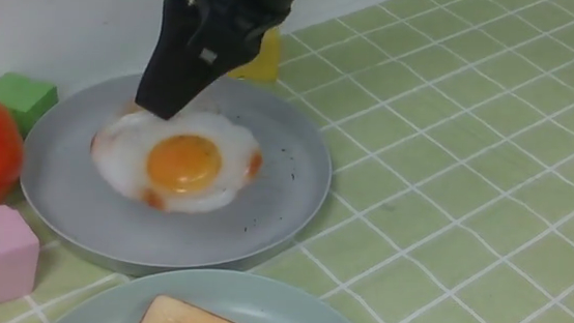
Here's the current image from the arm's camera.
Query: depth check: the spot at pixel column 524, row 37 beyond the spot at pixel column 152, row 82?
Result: yes
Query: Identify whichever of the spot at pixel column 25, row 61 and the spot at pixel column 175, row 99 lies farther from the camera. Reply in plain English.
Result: That would be the spot at pixel column 25, row 61.
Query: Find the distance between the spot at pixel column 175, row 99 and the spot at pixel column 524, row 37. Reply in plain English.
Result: That's roughly 0.458 m.
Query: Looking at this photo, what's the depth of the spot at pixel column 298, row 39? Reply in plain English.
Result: The depth is 0.813 m.
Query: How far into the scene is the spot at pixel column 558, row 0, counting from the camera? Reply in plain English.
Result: It's 0.935 m away.
